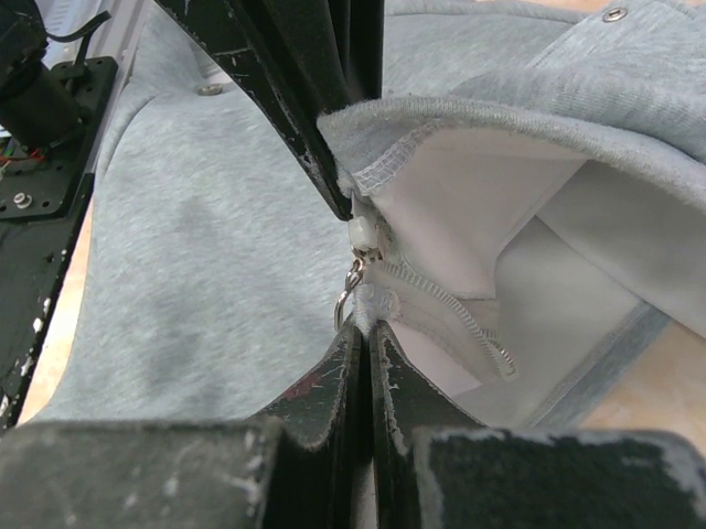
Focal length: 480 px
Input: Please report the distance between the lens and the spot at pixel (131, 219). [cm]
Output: 34.2 cm
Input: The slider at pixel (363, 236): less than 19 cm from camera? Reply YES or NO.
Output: YES
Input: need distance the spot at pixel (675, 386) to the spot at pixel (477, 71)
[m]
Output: 0.258 m
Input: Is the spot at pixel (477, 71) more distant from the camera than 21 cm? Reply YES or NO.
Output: YES
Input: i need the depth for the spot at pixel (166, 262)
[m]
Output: 0.326 m
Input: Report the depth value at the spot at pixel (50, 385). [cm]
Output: 34.7 cm
